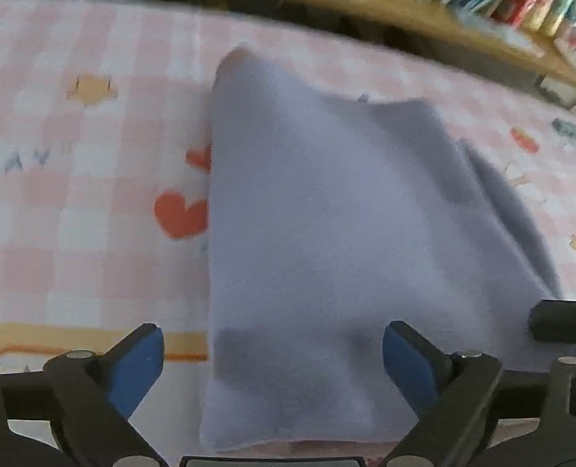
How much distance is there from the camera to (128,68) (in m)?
0.317

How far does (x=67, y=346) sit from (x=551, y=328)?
21.3 centimetres

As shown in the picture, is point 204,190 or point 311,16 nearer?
point 204,190

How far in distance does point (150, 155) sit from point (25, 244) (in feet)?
0.309

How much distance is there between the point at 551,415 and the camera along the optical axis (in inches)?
2.69

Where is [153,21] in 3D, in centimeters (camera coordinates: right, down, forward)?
(-11.9, -18.8, 37.2)

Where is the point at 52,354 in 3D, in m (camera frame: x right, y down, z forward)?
(-0.100, 0.053, 0.177)

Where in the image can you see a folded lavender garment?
[336, 225]

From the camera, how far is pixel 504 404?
0.085m

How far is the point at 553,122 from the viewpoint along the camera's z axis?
1.620 ft

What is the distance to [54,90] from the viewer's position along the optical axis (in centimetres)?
28.0

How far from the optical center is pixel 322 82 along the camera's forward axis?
377 mm

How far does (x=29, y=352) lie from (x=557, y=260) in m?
0.353

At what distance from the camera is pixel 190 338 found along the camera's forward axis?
20.3 centimetres

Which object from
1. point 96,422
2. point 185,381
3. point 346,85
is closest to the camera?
point 96,422

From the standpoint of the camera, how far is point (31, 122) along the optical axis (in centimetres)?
25.6

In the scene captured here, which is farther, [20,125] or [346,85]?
[346,85]
